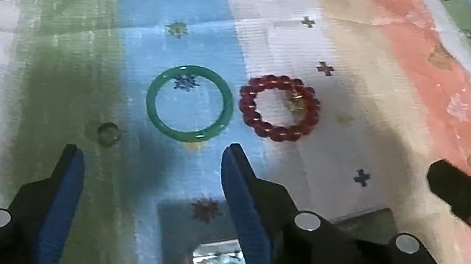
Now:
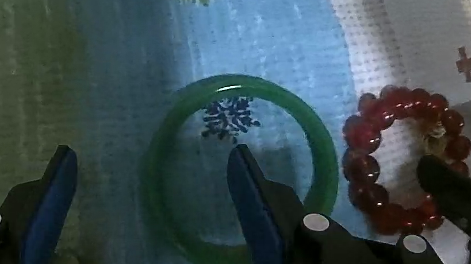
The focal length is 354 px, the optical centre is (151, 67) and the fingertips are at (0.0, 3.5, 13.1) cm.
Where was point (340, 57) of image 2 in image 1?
[239, 61]
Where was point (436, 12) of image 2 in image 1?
[306, 43]
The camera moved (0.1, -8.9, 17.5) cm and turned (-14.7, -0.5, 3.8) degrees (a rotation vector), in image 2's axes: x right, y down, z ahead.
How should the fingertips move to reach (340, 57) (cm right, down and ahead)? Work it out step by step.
Same point in image 1: (239, 61)
Lens distortion: too large to triangulate
Depth by eye ≈ 13.6 cm
Right of the camera ≈ 8.1 cm
Down from the camera ≈ -0.4 cm
From the fingertips = (right, down, depth) - fingertips = (8.1, -0.4, 13.6) - (0.0, 3.5, 13.1) = (8.1, -3.9, 0.5) cm
Between the fingers? no
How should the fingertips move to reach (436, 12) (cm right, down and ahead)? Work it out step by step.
Same point in image 1: (306, 43)
Lens distortion: too large to triangulate
Depth by eye ≈ 14.2 cm
Right of the camera ≈ 15.2 cm
Down from the camera ≈ -3.0 cm
From the fingertips = (right, down, depth) - fingertips = (15.2, -3.0, 14.2) - (0.0, 3.5, 13.1) = (15.2, -6.5, 1.1) cm
Between the fingers? no
